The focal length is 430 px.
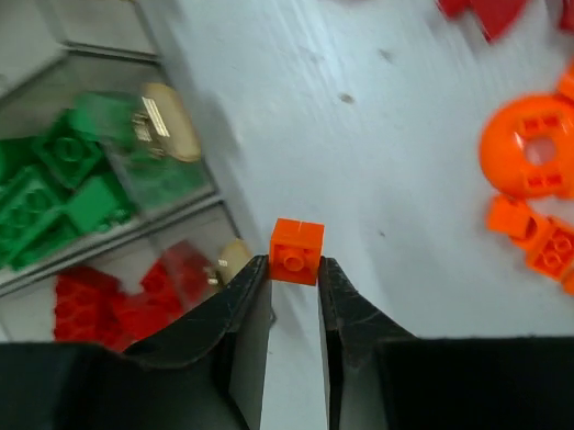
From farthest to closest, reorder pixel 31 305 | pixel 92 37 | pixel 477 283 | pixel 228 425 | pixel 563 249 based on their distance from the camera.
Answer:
pixel 31 305 → pixel 92 37 → pixel 477 283 → pixel 563 249 → pixel 228 425

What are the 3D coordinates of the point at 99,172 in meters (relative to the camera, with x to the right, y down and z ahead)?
(-0.102, -0.023, 0.240)

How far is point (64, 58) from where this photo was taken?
0.183 m

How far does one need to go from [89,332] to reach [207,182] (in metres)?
0.130

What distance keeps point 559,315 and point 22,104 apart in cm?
27.9

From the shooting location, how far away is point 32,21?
0.841ft

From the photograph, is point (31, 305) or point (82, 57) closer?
point (82, 57)

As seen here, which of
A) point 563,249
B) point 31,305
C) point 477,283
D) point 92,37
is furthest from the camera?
point 31,305

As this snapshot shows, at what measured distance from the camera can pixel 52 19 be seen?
0.825ft

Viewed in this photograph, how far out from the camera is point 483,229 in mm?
203

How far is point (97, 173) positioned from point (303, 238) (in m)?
0.154

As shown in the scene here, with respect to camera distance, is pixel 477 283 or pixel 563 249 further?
pixel 477 283

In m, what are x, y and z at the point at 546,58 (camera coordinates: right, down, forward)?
(0.111, -0.067, 0.177)

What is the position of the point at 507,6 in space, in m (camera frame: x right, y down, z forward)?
(0.087, -0.083, 0.165)

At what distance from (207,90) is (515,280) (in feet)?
0.607

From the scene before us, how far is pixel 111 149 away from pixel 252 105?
77 millimetres

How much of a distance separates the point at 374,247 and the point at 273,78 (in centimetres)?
10.1

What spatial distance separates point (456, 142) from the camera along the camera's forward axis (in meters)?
0.197

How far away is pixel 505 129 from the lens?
0.184m

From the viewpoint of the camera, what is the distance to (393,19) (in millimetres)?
193

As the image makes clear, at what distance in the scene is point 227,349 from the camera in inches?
3.32

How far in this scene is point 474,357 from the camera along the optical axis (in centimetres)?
3.2
